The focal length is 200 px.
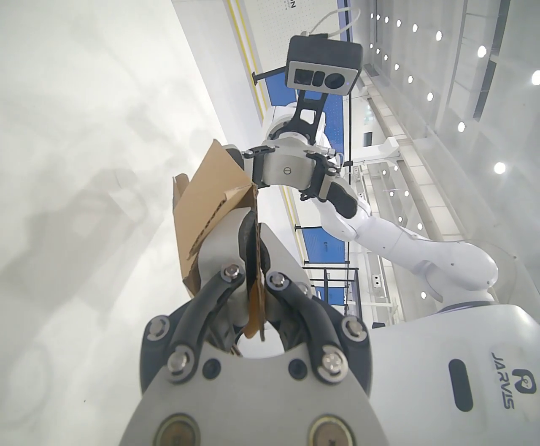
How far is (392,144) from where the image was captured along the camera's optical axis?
511.1 cm

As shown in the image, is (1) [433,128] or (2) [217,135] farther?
(1) [433,128]

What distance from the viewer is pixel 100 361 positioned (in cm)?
22.4

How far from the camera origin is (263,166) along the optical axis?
0.221 m

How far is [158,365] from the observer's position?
0.200 feet

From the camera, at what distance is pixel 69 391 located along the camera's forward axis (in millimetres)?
187

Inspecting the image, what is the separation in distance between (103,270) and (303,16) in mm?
2983

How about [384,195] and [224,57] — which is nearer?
[224,57]

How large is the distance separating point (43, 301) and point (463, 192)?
5694 mm

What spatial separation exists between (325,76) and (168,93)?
0.301 m

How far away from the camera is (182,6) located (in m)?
1.313

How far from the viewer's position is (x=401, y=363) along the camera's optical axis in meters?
0.329

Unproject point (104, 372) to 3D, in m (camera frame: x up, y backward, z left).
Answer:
(-0.175, -0.227, 0.185)

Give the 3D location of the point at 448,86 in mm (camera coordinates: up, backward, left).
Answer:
(2784, -3652, -3794)

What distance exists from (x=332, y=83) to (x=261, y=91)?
120.11 inches

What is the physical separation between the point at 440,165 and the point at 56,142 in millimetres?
6067

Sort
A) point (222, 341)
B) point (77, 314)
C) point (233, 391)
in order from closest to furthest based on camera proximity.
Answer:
point (233, 391), point (222, 341), point (77, 314)

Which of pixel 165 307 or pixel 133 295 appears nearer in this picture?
pixel 133 295

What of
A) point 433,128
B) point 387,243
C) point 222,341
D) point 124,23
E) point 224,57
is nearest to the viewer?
point 222,341

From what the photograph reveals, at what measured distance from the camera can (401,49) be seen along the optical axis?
15.092 feet

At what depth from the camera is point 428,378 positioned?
0.957ft

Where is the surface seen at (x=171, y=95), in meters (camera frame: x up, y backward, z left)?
(0.240, -0.358, 0.159)

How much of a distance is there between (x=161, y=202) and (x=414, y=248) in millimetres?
546
